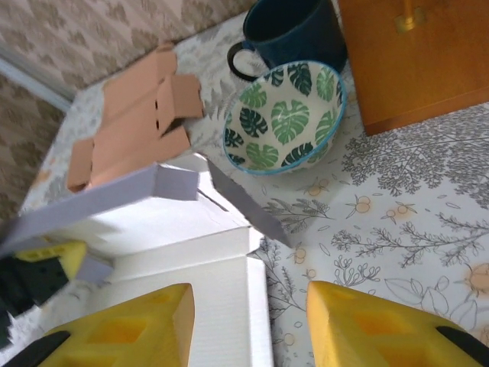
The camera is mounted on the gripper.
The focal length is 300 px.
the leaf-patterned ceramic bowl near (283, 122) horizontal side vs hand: right
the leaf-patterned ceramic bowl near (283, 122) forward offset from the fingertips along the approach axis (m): 0.251
